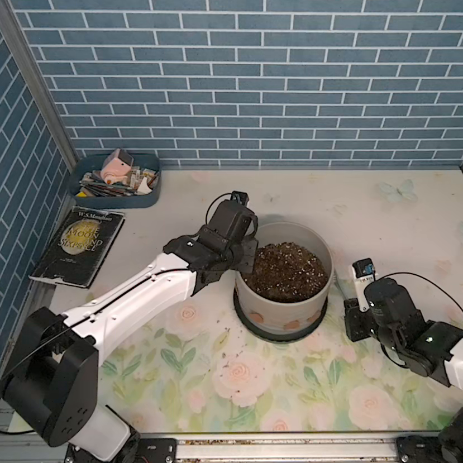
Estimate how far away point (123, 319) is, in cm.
48.7
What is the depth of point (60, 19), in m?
0.920
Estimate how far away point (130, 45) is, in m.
0.970
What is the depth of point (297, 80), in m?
1.042
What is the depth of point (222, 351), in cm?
88.6
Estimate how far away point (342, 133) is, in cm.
117.0
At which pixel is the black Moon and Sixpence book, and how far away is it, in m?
(75, 253), 1.025 m
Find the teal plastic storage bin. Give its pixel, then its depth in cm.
(142, 189), 111.4 cm
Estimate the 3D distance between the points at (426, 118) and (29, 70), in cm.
103.1
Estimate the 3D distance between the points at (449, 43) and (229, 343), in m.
0.856
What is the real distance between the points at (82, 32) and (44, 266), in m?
0.560
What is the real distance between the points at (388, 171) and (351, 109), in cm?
27.6
